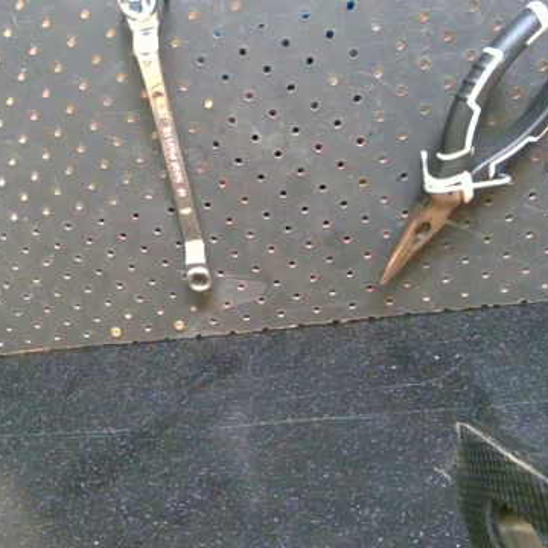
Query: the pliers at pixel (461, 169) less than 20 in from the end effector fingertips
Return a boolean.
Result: true
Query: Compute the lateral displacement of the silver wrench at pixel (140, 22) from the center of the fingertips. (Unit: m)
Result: It's 0.050 m to the left.
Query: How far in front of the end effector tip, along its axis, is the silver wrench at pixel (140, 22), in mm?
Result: Roughly 234 mm ahead of the tips.
